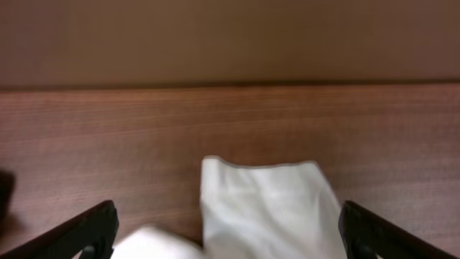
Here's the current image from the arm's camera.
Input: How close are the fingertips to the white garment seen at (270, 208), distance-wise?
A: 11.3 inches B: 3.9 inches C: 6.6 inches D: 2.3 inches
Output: B
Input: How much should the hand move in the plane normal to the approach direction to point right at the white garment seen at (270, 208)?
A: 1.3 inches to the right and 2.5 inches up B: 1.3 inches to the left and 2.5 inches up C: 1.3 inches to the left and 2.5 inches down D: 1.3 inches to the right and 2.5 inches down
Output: D
